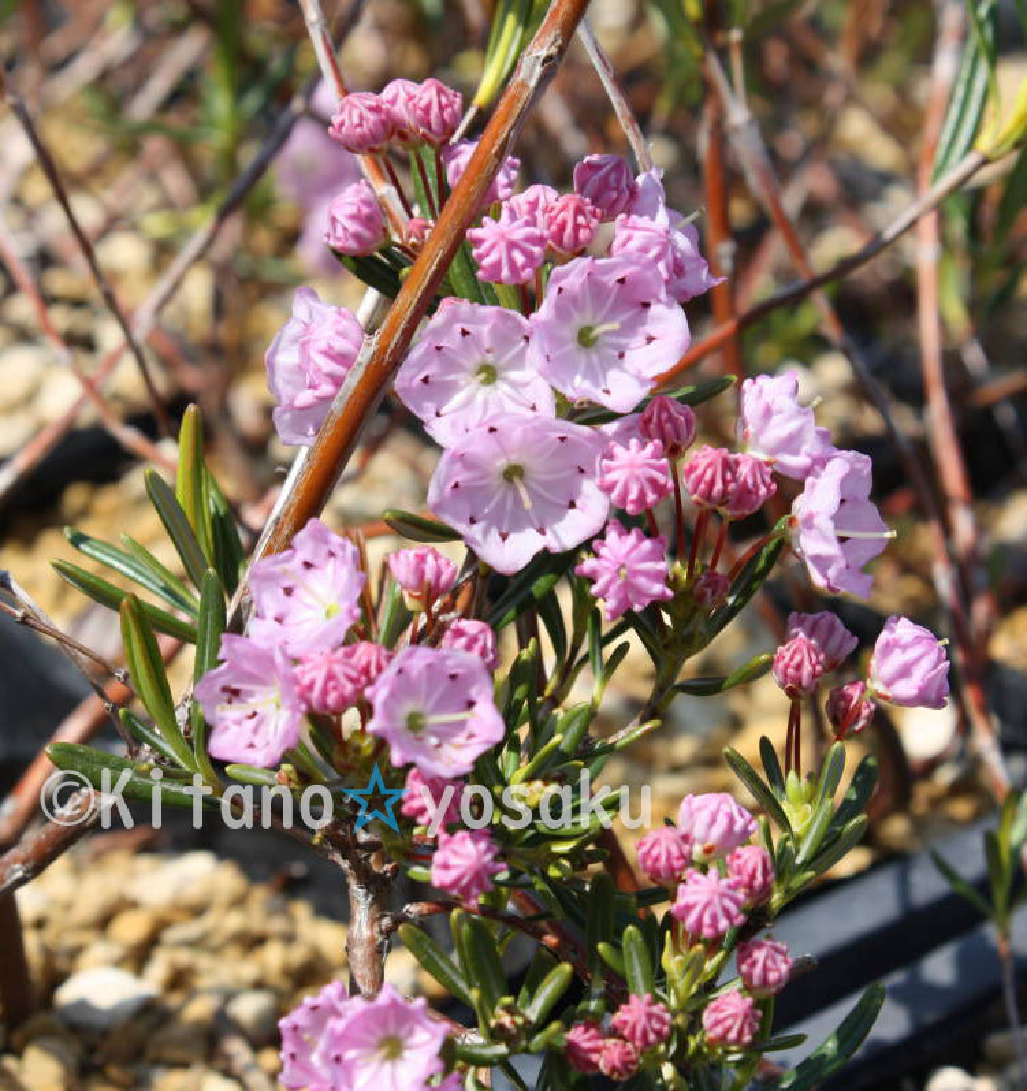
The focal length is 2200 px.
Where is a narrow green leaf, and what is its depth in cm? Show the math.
Pixel: (151, 678)
Edge pixels: (125, 599), (183, 767)
Size in pixels = √((183 − 125)² + (767 − 599)²) = 178 px
Physical size ≈ 1.6 cm
Depth = focal length × physical size ÷ size in pixels = 2200 × 1.6 ÷ 178 = 19.8 cm
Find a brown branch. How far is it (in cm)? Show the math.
Pixel: (838, 268)
Edge pixels: (658, 380), (989, 162)
Size in pixels = √((989 − 658)² + (380 − 162)²) = 396 px
Physical size ≈ 4.6 cm
Depth = focal length × physical size ÷ size in pixels = 2200 × 4.6 ÷ 396 = 25.6 cm
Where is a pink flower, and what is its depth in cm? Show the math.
Pixel: (521, 488)
Edge pixels: (428, 502), (595, 476)
Size in pixels = √((595 − 428)² + (502 − 476)²) = 169 px
Physical size ≈ 1.4 cm
Depth = focal length × physical size ÷ size in pixels = 2200 × 1.4 ÷ 169 = 18.2 cm
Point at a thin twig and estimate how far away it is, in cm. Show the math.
Pixel: (616, 96)
Edge pixels: (581, 21), (650, 170)
Size in pixels = √((650 − 581)² + (170 − 21)²) = 164 px
Physical size ≈ 1.6 cm
Depth = focal length × physical size ÷ size in pixels = 2200 × 1.6 ÷ 164 = 21.5 cm
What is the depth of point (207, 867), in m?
0.304
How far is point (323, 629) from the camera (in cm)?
17.5
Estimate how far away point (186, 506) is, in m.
0.209
